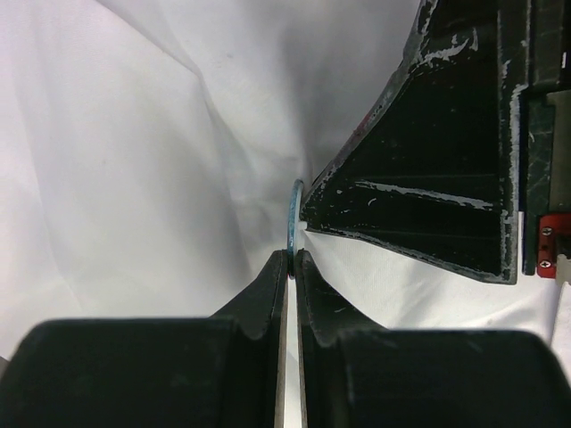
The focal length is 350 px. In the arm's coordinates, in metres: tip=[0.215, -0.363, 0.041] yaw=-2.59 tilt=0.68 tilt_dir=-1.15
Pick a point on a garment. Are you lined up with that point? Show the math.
Garment: at (163, 124)
Going straight down, the gripper lands at: (288, 245)
Offset right in the picture ≈ -0.049 m
Offset up in the picture ≈ 0.057 m
Picture right, in the arm's axes = (cos(yaw), sin(yaw)) = (cos(-2.59), sin(-2.59)) = (-0.852, -0.524)
Picture up, in the arm's axes = (-sin(yaw), cos(yaw)) = (0.524, -0.852)
Move = offset right · picture right + offset up · picture up = -0.049 · (-0.852, -0.524) + 0.057 · (0.524, -0.852) = (0.072, -0.023) m
Goal = tip + move = (0.215, -0.363) + (0.072, -0.023) = (0.287, -0.386) m
Distance to move = √(0.072² + (-0.023)²) = 0.076 m
Lined up (within 0.02 m)? 0.076 ≥ 0.02, so no
